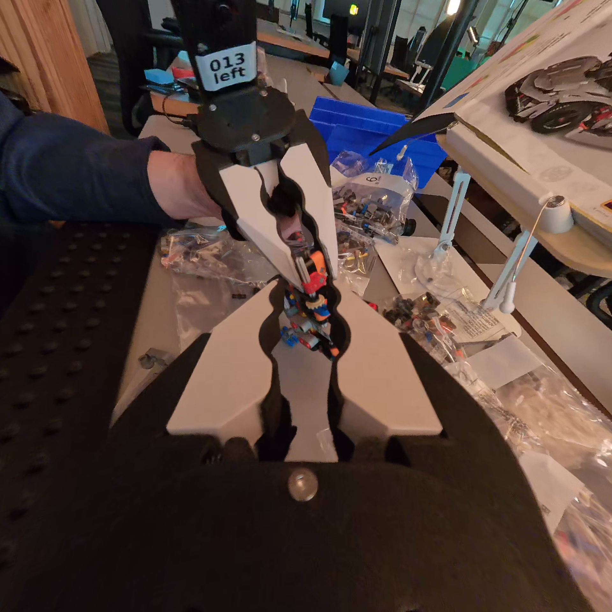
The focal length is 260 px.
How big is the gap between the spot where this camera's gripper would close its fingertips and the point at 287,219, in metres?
0.101

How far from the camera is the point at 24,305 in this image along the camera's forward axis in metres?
0.228

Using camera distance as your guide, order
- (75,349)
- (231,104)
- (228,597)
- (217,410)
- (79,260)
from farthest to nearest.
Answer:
(79,260)
(75,349)
(231,104)
(217,410)
(228,597)

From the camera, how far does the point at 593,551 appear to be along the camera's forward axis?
187mm

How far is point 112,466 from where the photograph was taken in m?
0.055

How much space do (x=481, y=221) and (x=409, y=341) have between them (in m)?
0.658

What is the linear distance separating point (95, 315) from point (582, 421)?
18.60 inches

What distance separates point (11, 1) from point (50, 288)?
21.65 inches

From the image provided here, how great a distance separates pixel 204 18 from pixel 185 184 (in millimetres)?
161

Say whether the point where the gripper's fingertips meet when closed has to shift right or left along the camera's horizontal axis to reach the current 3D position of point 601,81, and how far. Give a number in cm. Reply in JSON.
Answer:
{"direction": "right", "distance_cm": 26.6}

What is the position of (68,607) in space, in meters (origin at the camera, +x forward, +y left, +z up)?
(0.036, 0.033, -0.042)

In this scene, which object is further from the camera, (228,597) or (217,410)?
(217,410)

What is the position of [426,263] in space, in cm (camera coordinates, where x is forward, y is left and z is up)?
(40.8, -19.2, 6.7)

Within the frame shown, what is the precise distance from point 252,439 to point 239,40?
0.721ft

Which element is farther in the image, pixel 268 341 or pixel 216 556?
pixel 268 341

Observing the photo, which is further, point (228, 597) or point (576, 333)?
point (576, 333)

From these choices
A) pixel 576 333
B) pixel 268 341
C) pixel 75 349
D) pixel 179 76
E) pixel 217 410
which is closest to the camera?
pixel 217 410

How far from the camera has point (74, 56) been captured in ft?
1.744

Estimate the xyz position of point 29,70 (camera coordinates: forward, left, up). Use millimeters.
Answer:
(467, 503, 428)

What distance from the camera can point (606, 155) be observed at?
0.206m

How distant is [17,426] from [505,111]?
51.5 centimetres

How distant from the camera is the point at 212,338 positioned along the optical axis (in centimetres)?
9.1

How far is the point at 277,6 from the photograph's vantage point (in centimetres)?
480.8

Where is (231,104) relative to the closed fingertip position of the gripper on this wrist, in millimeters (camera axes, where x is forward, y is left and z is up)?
(38, 56, 134)

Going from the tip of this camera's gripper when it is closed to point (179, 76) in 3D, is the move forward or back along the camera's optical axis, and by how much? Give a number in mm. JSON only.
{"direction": "forward", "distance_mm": 586}

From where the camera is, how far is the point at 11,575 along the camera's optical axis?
13.2 centimetres

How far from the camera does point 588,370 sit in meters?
0.343
